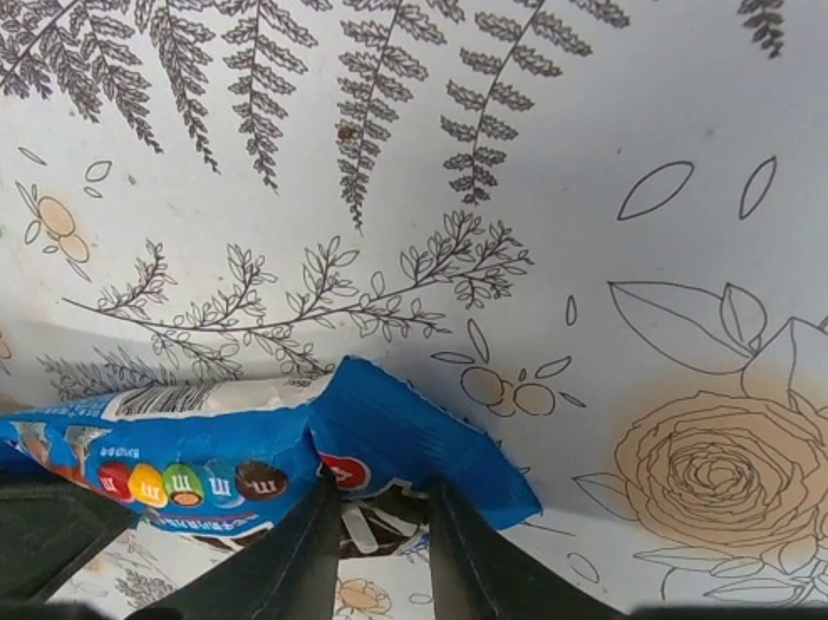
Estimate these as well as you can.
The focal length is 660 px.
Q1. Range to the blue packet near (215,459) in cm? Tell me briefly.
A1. Estimated at 13.9 cm.

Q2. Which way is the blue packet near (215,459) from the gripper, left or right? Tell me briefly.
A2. Pretty sure it's left.

